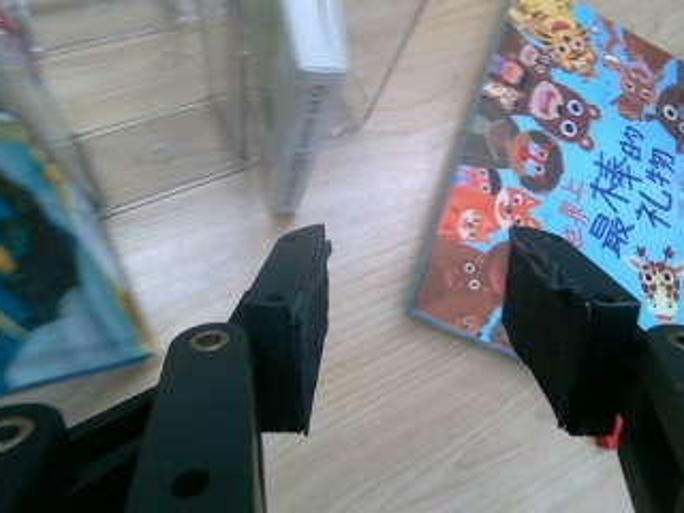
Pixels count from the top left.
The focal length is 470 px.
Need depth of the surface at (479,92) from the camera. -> Looks like 296 mm.
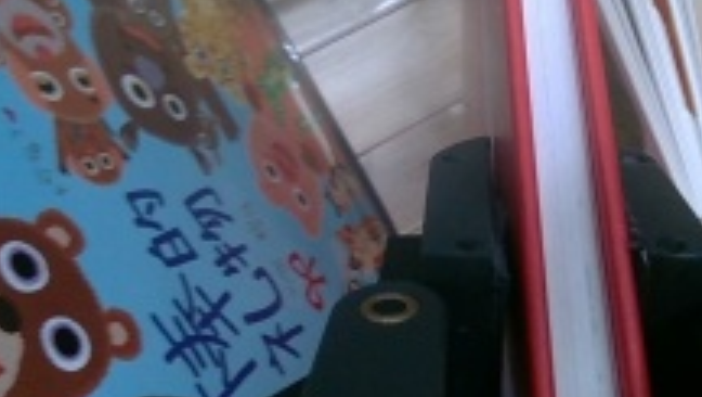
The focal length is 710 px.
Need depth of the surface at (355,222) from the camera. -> Looks like 325 mm.
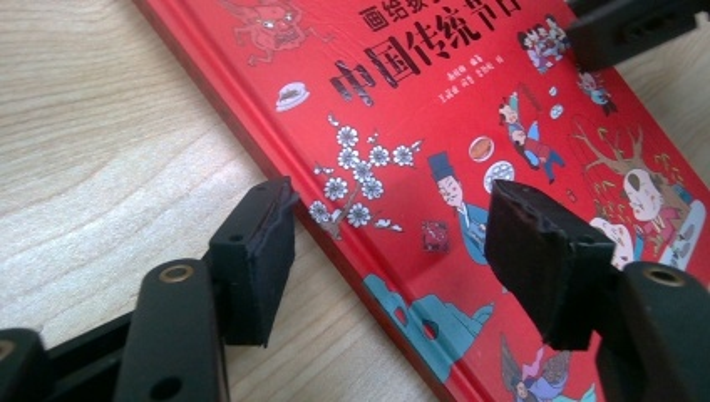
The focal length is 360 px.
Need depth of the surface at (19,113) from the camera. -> Looks like 92 mm.
